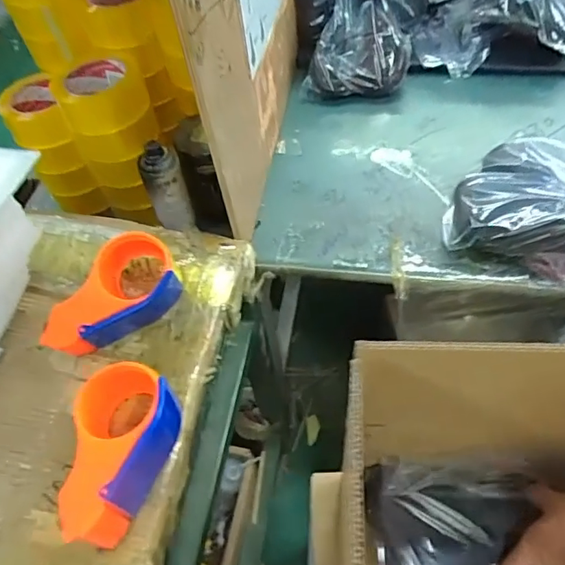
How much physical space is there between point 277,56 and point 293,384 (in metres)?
0.862

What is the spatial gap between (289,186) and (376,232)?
0.510 ft

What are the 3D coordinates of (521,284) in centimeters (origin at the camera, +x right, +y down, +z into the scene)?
(31.3, 0.3, 67.3)

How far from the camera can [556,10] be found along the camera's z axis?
88.8 cm

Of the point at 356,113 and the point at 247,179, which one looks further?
the point at 356,113

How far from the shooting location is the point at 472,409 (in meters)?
0.462

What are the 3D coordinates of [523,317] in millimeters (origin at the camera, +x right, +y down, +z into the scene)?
(330, 48, 705)

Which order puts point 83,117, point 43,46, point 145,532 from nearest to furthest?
1. point 145,532
2. point 83,117
3. point 43,46

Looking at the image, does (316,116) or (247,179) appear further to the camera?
(316,116)

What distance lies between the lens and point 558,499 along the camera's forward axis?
0.478 metres

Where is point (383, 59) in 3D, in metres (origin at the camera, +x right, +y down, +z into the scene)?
(0.175, -0.388, 0.897)

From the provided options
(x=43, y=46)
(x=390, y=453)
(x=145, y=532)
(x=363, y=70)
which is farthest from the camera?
(x=363, y=70)

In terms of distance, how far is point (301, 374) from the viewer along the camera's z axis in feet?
4.614

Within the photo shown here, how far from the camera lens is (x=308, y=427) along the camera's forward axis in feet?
4.259

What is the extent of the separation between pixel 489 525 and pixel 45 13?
2.612 feet

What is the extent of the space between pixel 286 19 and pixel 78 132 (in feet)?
1.267

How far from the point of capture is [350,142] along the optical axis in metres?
0.856

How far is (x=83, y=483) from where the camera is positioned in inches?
16.95

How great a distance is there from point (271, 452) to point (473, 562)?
2.191 feet

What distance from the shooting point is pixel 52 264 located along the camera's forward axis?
24.05 inches

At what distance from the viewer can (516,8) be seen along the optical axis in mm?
862

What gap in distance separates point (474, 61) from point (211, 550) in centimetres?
114.3

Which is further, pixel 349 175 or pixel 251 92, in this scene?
pixel 349 175
